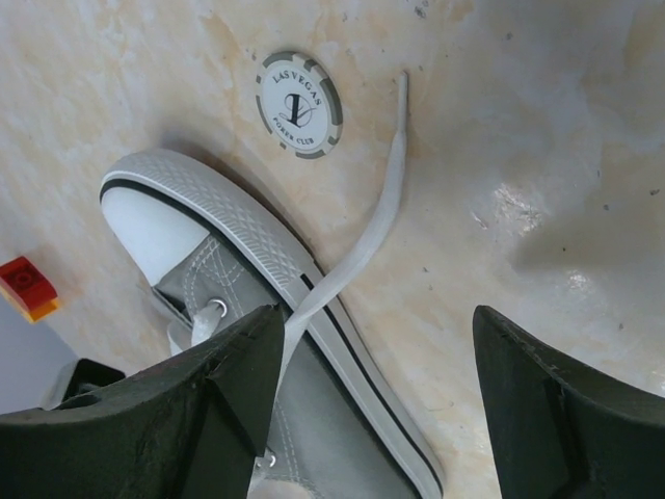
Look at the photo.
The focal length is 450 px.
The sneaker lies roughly 8 centimeters from the fingertips.
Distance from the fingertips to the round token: 8 centimeters.
